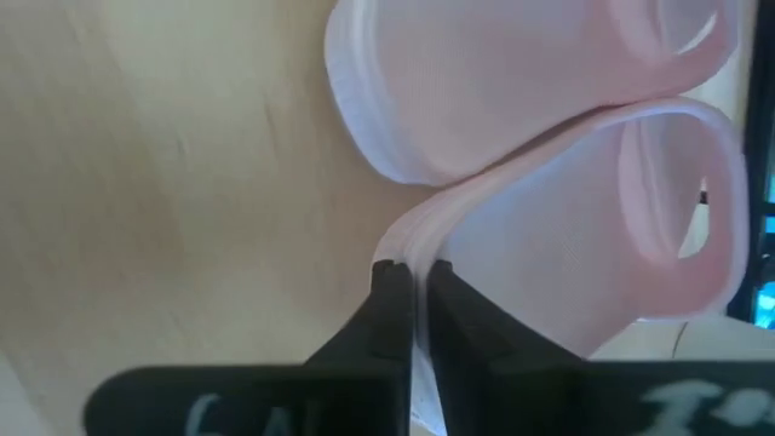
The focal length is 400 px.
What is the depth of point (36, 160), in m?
0.10
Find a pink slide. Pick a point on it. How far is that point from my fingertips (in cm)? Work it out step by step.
Where the fingertips would meet: pixel (427, 283), depth ≈ 10.9 cm
Pink slide: pixel (477, 82), depth ≈ 14.8 cm
Ahead = object depth - fingertip depth = 14.8 - 10.9 = 3.9 cm
Right of the fingertips ≈ 2.3 cm
Down from the fingertips ≈ -6.9 cm
Straight-line distance = √(ahead² + right² + down²) = √(3.9² + 2.3² + (-6.9)²) = 8.3 cm
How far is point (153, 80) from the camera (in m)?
0.11
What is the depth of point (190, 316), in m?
0.13
